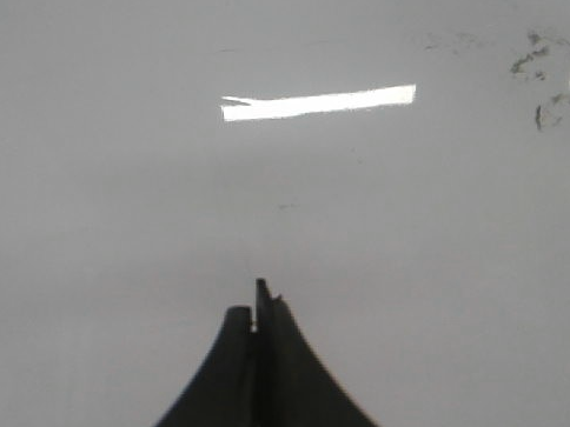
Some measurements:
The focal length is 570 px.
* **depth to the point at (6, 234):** 0.36 m
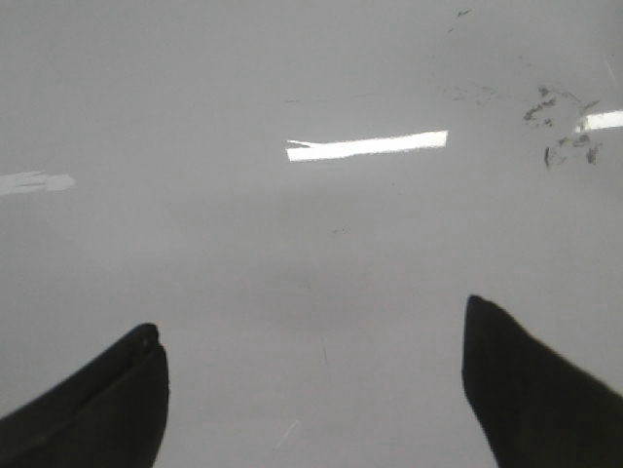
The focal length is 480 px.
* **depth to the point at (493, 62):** 0.34 m
